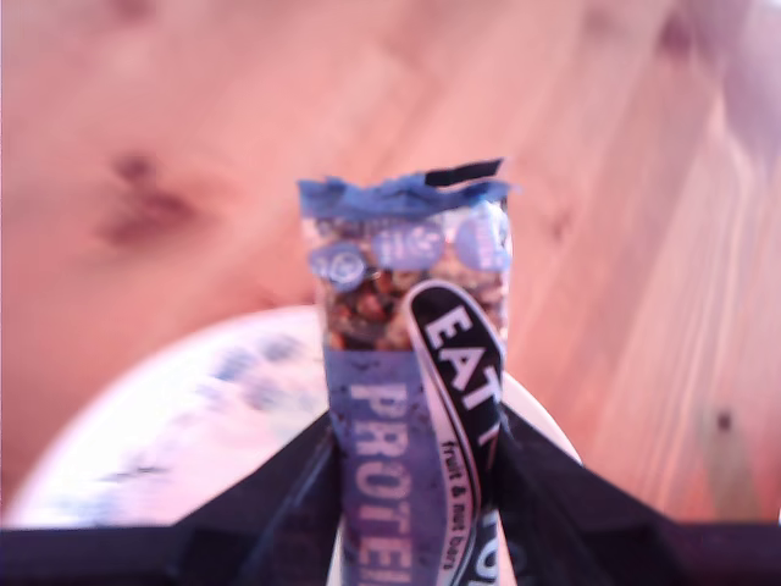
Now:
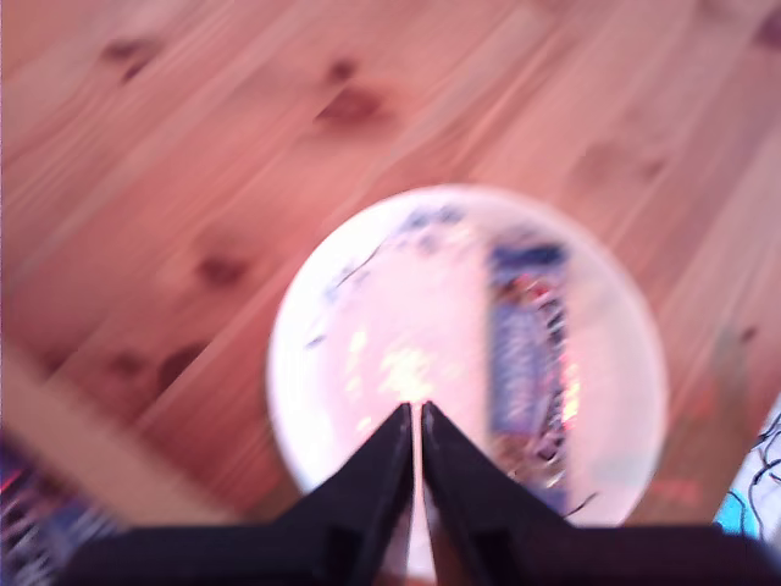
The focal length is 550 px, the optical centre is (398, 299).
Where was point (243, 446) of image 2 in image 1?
out of view
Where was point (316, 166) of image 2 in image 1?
[100, 305]
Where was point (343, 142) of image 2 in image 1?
[138, 264]
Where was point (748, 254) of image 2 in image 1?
[702, 314]
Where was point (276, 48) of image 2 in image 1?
[41, 156]
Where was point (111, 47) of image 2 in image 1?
out of view
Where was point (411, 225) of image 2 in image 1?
[226, 373]
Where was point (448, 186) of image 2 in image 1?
[292, 297]
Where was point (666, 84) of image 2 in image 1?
[558, 119]
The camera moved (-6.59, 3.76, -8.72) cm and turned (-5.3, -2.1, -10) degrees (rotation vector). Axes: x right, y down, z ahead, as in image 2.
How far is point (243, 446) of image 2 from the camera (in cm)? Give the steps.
Match in image 1: out of view, so can't triangulate
Estimated depth ≈ 27.8 cm
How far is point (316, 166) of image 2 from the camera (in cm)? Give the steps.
Match in image 1: (100, 305)
Lens distortion: small
Without the rotation = (100, 305) rotated by (5.3, 2.1, 10) degrees = (131, 205)
Disparity in x = 131 − 316 = -185 px
Pixels from centre = 131 − 398 = -267 px
Depth = (focal length × move right − pixels from centre × move ahead) / disparity = (550 × (-6.59) − (-267) × (-8.72)) / (-185) = (-3624.5 − 2328.24) / (-185) = -5952.74 / (-185) = 32.2 cm
